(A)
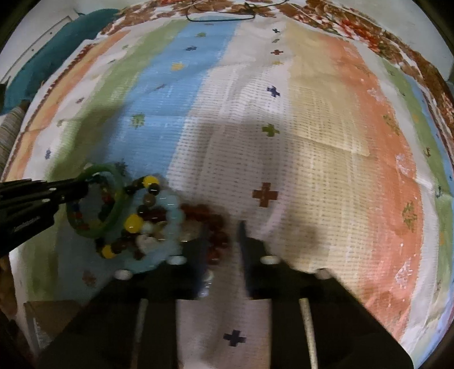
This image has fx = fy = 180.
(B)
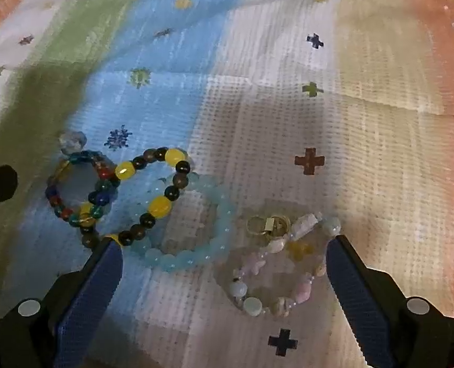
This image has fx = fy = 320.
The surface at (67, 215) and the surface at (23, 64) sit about 20.0 cm from each other.
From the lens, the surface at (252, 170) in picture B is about 21.1 cm away.
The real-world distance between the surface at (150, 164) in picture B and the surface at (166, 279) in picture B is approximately 8.1 cm.
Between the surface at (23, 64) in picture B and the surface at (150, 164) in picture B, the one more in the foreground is the surface at (150, 164) in picture B.
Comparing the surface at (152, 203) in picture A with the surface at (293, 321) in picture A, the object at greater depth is the surface at (152, 203) in picture A.
